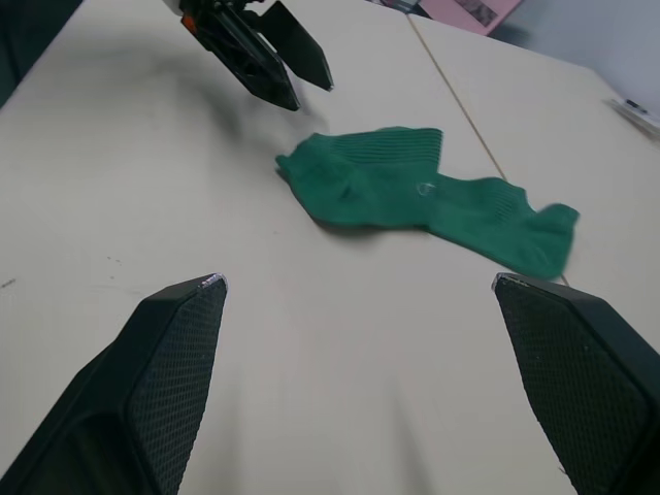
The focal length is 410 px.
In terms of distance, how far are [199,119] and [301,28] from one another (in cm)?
9.4

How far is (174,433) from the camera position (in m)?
0.070

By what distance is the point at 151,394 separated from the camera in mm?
62

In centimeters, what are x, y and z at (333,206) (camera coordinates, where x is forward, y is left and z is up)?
(26.0, -0.3, 2.6)

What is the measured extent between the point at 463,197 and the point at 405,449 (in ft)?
0.682

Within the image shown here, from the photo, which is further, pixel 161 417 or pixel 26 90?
pixel 26 90

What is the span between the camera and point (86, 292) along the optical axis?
0.179 metres

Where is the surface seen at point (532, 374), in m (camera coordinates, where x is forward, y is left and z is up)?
(0.086, -0.044, -0.027)

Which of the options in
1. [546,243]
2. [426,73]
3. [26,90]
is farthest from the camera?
[426,73]

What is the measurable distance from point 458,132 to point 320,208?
0.225 metres

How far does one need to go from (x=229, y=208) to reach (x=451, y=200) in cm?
17.5

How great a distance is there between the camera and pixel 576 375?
70 millimetres

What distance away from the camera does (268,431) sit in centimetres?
16.5

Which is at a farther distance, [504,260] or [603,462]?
[504,260]

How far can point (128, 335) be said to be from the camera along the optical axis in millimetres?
67

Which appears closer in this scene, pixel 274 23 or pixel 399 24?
pixel 274 23

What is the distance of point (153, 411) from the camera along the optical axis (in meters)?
0.062

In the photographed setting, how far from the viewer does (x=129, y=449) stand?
57 millimetres

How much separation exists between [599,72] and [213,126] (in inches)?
34.04

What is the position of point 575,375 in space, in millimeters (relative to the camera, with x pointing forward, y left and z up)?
(70, -44, -23)

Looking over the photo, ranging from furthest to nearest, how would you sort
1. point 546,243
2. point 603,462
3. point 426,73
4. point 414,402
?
point 426,73
point 546,243
point 414,402
point 603,462

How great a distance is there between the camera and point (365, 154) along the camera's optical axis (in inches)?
11.45

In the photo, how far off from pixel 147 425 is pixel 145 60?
31.9 cm
